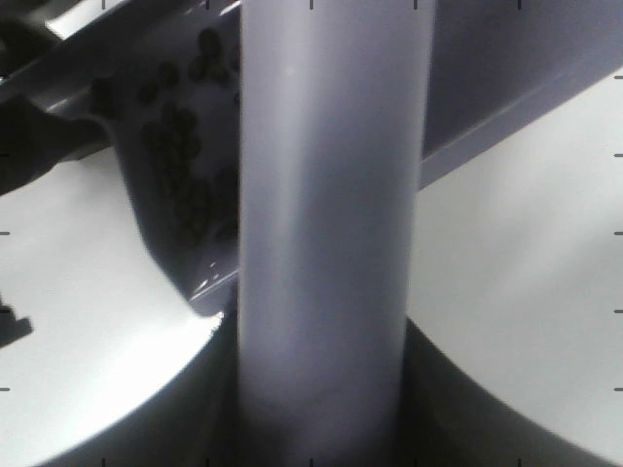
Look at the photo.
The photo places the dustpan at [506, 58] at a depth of 6.5 inches.
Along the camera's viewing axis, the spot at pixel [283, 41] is 3.2 inches out.
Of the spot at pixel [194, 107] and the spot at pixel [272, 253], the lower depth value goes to the spot at pixel [272, 253].
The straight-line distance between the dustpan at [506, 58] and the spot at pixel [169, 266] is 5.8 inches.
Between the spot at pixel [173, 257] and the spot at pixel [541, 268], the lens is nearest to the spot at pixel [541, 268].
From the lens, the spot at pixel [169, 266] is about 7.8 inches away.
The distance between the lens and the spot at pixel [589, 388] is 6.1 inches.
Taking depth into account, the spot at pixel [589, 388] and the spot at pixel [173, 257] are 6.1 inches apart.
